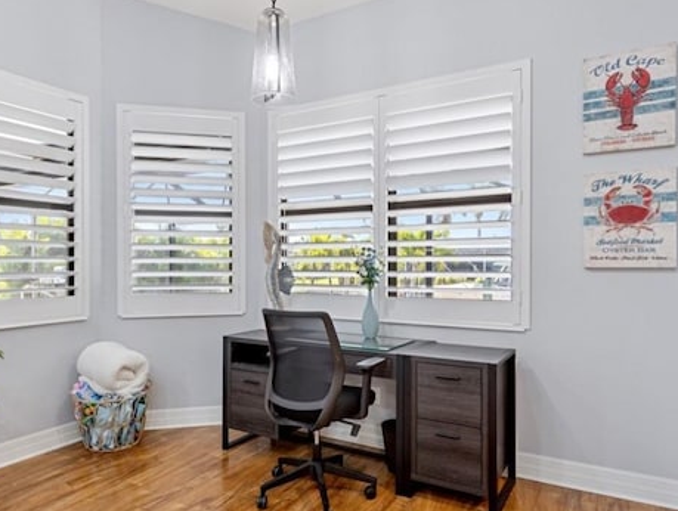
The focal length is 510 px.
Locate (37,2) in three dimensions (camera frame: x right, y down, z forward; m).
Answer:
(-1.92, -1.61, 3.17)

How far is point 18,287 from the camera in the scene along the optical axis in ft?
10.1

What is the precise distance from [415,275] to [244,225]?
1.39 meters

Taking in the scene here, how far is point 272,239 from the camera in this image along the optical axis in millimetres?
3548

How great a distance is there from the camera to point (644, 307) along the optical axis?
9.04ft

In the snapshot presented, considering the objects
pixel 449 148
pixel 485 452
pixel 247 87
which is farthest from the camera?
pixel 247 87

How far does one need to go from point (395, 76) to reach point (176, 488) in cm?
286

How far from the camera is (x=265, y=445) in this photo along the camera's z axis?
11.3ft

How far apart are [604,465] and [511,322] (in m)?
0.87

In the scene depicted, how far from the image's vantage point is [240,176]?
388 centimetres

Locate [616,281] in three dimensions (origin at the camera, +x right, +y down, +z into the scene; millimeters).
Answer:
(1469, 138, 2811)

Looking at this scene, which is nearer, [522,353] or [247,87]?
[522,353]

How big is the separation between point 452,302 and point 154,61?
2728 mm

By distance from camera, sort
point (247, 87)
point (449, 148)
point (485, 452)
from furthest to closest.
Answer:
point (247, 87) > point (449, 148) > point (485, 452)

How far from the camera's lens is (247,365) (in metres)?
3.36

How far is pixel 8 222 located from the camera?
3.06m

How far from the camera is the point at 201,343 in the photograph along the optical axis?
3.81 metres

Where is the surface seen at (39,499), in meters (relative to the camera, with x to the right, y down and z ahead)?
(-1.58, 1.28, 2.61)

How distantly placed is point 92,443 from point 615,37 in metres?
3.90

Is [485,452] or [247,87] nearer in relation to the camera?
[485,452]

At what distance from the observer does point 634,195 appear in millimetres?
2746

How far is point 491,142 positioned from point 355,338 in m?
1.47

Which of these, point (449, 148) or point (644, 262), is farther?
point (449, 148)
